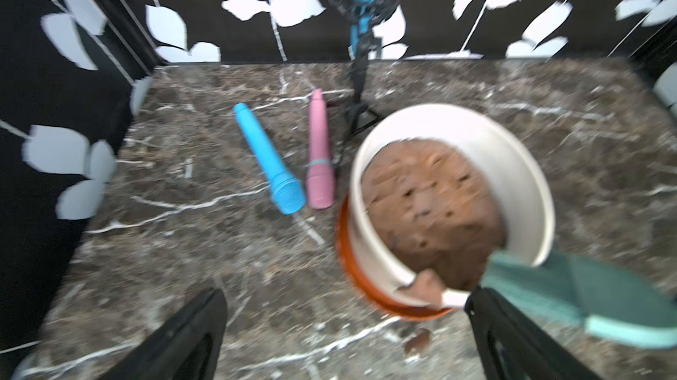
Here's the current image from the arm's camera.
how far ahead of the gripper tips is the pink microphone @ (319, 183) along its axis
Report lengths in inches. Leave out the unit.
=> 10.8
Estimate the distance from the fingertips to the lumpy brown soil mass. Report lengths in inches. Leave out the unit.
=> 9.4
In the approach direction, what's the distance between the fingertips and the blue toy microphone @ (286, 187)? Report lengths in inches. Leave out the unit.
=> 10.5
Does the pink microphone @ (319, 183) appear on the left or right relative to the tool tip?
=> left
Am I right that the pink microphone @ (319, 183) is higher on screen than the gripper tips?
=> yes
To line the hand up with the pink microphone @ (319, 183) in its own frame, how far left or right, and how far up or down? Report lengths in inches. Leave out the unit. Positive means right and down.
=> (-1.7, 5.1)
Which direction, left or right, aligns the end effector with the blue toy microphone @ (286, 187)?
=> left
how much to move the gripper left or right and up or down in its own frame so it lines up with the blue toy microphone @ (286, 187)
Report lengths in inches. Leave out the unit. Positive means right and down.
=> (-3.7, 5.2)
